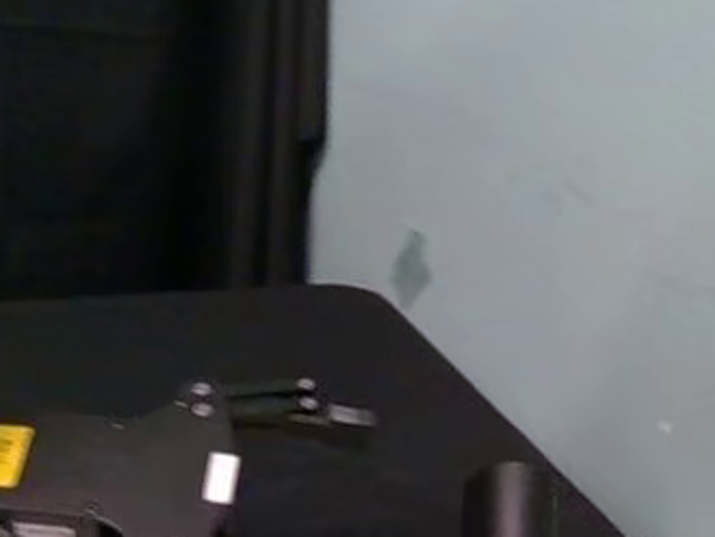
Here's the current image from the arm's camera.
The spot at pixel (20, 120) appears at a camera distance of 0.930 metres.
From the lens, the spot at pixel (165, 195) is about 1.022 metres away.
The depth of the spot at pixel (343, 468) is 0.548 metres.
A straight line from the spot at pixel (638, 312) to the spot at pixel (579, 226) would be 0.079 metres long.
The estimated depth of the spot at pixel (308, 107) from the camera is 0.930 metres.
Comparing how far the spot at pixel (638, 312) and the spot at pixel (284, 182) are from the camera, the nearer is the spot at pixel (638, 312).
